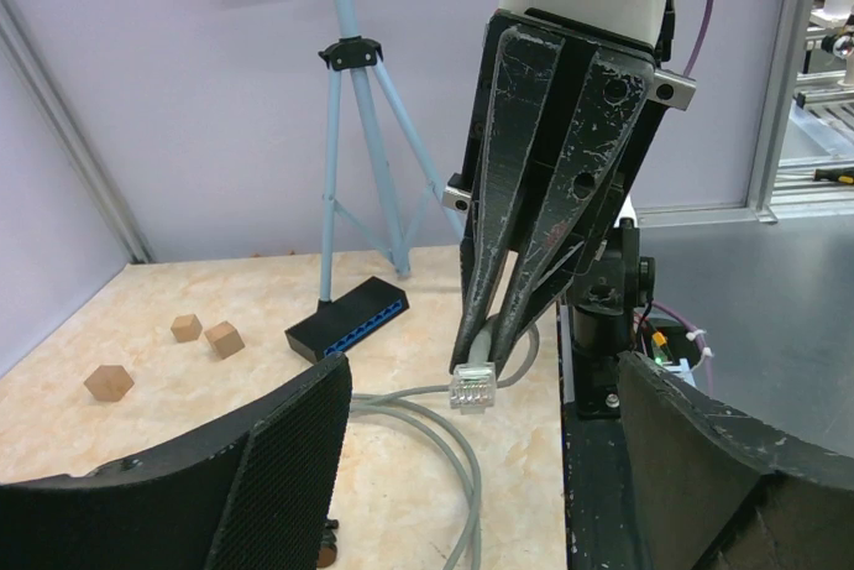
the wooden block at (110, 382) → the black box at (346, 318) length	27.7 cm
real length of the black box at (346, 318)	14.4 cm
